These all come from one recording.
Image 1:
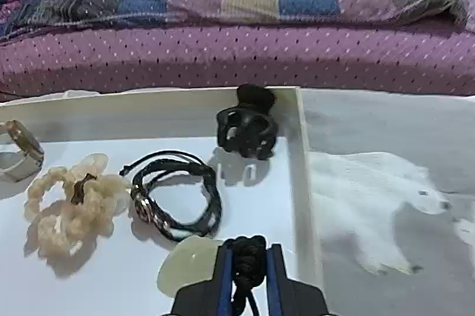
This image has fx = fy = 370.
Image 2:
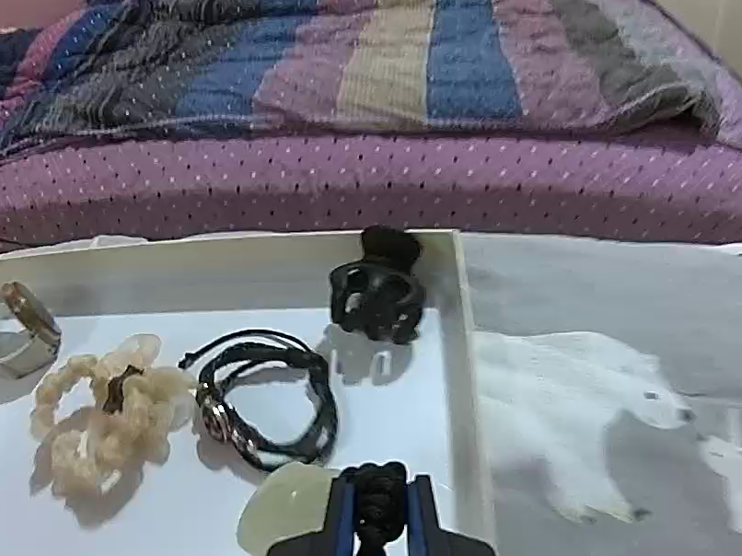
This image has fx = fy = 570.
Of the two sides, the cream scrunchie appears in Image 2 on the left.
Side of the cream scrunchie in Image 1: left.
